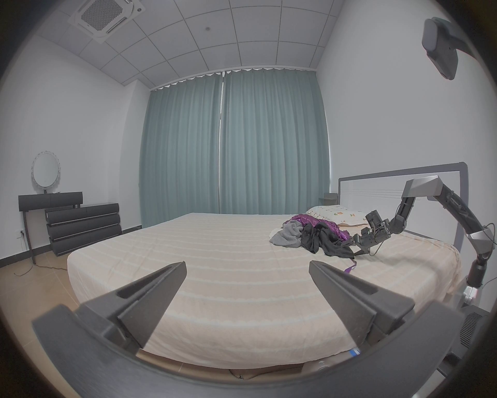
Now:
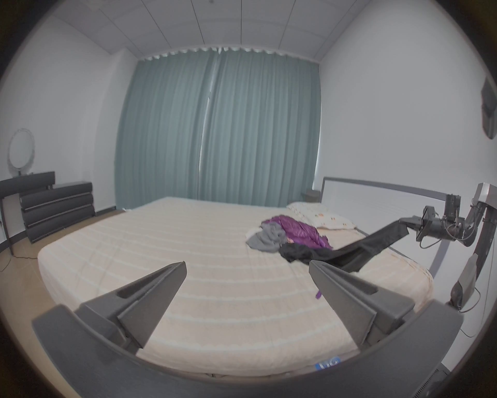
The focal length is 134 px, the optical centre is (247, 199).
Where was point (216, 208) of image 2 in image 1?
[238, 218]
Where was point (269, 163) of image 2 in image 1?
[284, 172]
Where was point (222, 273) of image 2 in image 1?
[249, 264]
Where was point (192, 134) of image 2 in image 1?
[209, 153]
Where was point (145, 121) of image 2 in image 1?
[164, 145]
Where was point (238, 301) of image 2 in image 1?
[267, 284]
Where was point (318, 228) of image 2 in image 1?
[339, 225]
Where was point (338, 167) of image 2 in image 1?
[351, 166]
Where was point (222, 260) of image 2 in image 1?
[249, 255]
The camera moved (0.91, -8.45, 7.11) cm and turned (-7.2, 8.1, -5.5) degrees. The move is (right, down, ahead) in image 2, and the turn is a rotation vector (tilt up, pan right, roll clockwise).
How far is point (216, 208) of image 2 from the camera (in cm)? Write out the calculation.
In image 1: (238, 218)
Lens distortion: small
With the camera's turn undone = (238, 218) rotated by (7.2, -8.1, 5.5) degrees = (218, 199)
Shift in y = 199 - 208 = -9 px, too small to triangulate
Depth by eye ~ 131.8 cm
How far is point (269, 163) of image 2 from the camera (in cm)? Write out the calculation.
In image 1: (284, 172)
Lens distortion: small
With the camera's turn undone = (284, 172) rotated by (7.2, -8.1, 5.5) degrees = (268, 158)
Shift in y = 158 - 163 = -5 px, too small to triangulate
Depth by eye ~ 181.5 cm
